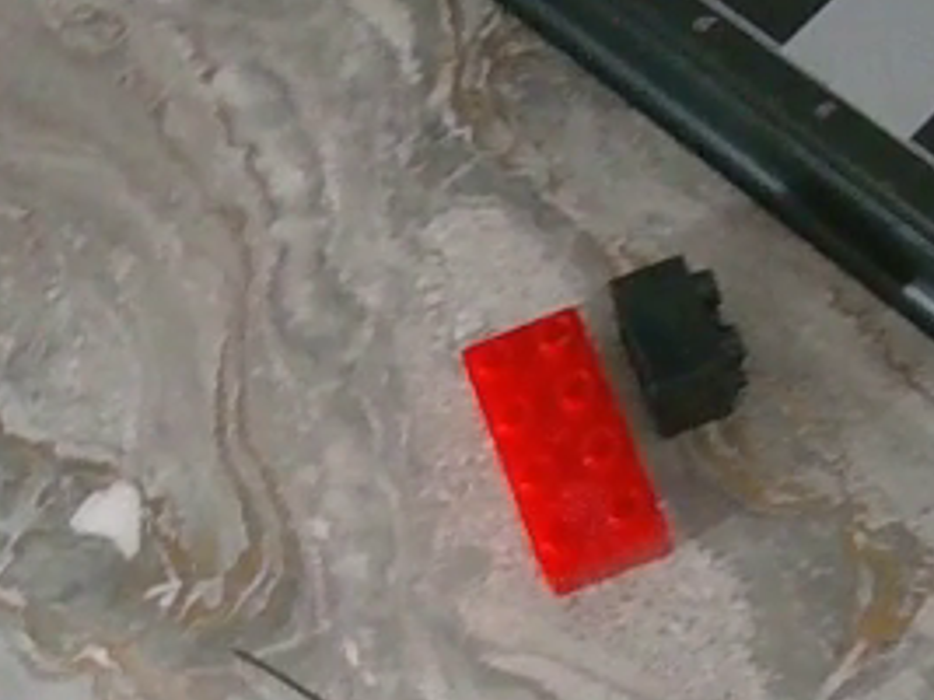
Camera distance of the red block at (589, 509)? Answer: 31.8 centimeters from the camera.
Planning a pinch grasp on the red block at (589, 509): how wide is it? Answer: Maybe 3.1 centimeters.
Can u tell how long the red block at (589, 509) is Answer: 6.4 centimeters end to end.
